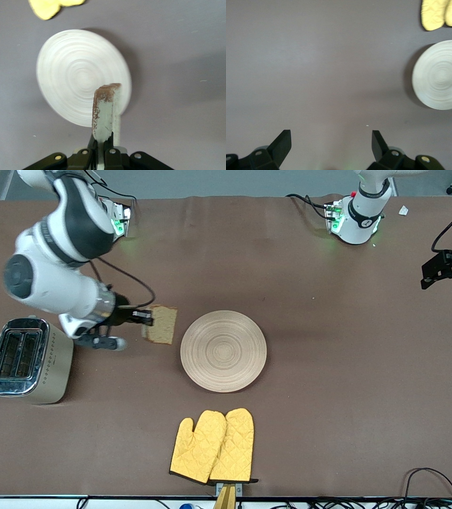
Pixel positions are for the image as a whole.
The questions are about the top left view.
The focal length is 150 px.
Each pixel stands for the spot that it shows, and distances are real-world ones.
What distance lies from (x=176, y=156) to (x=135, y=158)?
44.1cm

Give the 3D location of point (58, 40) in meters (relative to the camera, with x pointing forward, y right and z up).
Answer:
(0.420, -0.152, 0.125)

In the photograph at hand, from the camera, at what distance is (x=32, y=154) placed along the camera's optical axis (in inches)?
27.82

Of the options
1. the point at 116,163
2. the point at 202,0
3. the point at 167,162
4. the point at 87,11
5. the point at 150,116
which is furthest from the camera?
the point at 167,162

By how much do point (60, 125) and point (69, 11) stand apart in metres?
0.407

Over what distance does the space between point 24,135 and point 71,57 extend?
0.473 meters

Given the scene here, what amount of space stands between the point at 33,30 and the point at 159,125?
49.7 centimetres

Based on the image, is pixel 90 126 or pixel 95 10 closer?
pixel 95 10

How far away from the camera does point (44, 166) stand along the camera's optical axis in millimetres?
99

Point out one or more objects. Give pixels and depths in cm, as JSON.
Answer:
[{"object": "toast", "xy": [104, 113], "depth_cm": 13.1}, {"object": "round pale wooden plate", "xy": [74, 73], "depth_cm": 47.3}]

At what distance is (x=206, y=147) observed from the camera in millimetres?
429

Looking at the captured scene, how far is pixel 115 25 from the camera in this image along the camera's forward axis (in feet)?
1.303

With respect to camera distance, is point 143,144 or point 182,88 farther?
point 143,144

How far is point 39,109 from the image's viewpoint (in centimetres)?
59.0

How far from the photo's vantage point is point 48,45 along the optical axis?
432 mm

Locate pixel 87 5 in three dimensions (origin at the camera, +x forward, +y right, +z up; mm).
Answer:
(402, -69, 212)

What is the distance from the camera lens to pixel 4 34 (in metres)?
0.522

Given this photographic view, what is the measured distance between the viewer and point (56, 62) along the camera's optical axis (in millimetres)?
464
